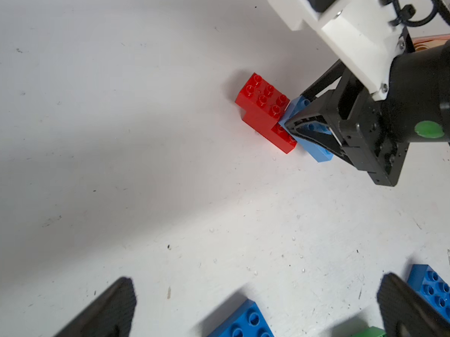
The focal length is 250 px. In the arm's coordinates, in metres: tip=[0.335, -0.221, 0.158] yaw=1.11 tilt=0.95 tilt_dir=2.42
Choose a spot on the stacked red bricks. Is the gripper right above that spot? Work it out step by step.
Stacked red bricks: at (264, 108)
Where the gripper would land: (197, 275)
Error right in the picture ≈ 0.049 m
Error up in the picture ≈ 0.144 m
Picture right, in the arm's axes = (cos(yaw), sin(yaw)) = (cos(1.11), sin(1.11)) = (0.445, 0.896)
Picture up, in the arm's axes = (-sin(yaw), cos(yaw)) = (-0.896, 0.445)
Move = error right * picture right + error up * picture up = 0.049 * (0.445, 0.896) + 0.144 * (-0.896, 0.445) = (-0.107, 0.108) m
New position = tip + move = (0.335, -0.221) + (-0.107, 0.108) = (0.228, -0.113) m
Length of the move = sqrt((-0.107)^2 + 0.108^2) = 0.152 m
Lined up (within 0.02 m)? 0.152 >= 0.02, so no
